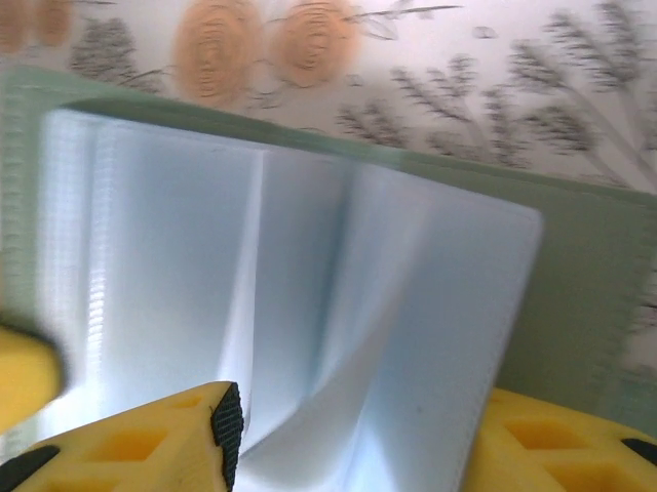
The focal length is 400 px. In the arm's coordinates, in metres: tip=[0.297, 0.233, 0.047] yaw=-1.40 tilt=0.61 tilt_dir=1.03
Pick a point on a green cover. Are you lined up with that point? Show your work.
Green cover: at (562, 361)
Where the gripper would land if lowered straight down: (336, 398)
Offset right in the image: about 0.047 m
Offset up in the image: about 0.005 m
Image right, in the arm's axes = (cos(yaw), sin(yaw)) = (cos(-1.40), sin(-1.40)) = (0.170, -0.985)
Image up, in the arm's axes = (-sin(yaw), cos(yaw)) = (0.985, 0.170)
Move = offset right * image right + offset up * image up = 0.047 * (0.170, -0.985) + 0.005 * (0.985, 0.170) = (0.013, -0.045) m
Goal = tip + move = (0.297, 0.233) + (0.013, -0.045) = (0.310, 0.188) m
Length of the move = sqrt(0.013^2 + (-0.045)^2) = 0.047 m
Lined up (within 0.02 m)? 0.047 >= 0.02, so no
